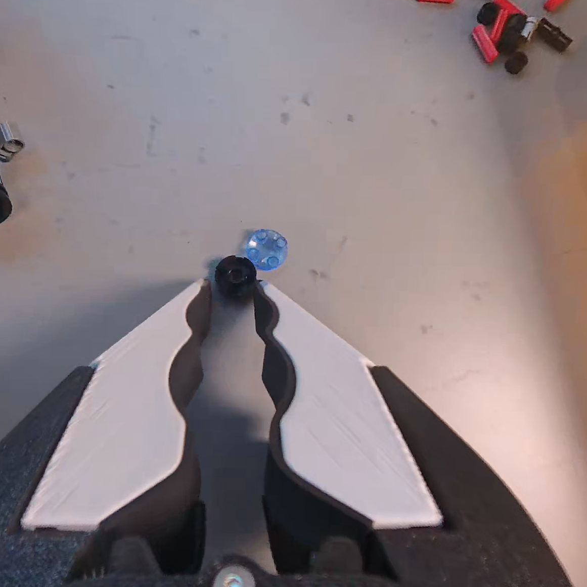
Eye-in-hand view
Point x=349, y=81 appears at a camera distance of 7 inches.
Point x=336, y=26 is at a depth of 7 inches.
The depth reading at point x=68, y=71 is 6 inches.
